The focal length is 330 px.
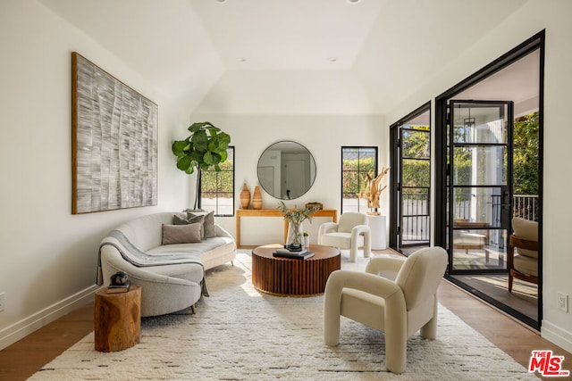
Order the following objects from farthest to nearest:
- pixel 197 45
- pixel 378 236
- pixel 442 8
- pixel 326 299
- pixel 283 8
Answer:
pixel 378 236 > pixel 197 45 > pixel 283 8 > pixel 442 8 > pixel 326 299

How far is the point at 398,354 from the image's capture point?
2.08 meters

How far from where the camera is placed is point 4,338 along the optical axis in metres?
2.42

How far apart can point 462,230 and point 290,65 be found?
379cm

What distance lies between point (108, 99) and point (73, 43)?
0.65 metres

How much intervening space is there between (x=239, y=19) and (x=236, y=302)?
3439mm

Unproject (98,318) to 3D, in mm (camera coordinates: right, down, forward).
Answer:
(-1346, 918, 2373)

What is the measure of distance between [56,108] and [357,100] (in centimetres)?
503

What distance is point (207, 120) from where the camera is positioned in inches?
265

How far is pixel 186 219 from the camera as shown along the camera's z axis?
193 inches

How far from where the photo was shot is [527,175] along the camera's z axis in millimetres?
7523

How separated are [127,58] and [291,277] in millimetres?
3271

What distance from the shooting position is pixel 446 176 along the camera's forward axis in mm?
4309

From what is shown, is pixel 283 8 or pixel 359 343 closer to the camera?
pixel 359 343

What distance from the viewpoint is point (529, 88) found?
4.64 metres

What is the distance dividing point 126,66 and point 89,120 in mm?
1138

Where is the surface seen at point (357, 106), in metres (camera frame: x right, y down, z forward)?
(1.44, -1.68, 6.61)

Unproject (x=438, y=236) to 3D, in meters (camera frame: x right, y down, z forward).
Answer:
(2.03, 0.62, 4.39)

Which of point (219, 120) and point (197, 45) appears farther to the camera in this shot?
point (219, 120)

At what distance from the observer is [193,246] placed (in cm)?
426

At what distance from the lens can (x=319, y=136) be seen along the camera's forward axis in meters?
6.80

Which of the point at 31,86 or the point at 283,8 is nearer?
the point at 31,86

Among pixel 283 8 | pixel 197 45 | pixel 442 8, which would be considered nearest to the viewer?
pixel 442 8
